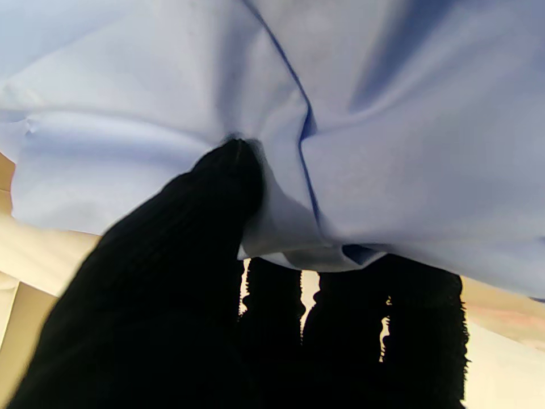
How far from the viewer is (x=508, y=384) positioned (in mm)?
289

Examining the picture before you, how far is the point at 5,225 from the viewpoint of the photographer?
0.957 feet

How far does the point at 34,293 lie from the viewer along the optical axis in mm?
289

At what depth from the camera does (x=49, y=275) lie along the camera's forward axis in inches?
11.29

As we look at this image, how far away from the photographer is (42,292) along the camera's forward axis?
0.953 ft

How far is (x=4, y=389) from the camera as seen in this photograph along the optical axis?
0.247m

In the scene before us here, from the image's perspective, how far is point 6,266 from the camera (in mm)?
289

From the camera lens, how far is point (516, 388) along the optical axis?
0.947 ft

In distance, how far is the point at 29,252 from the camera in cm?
28.9
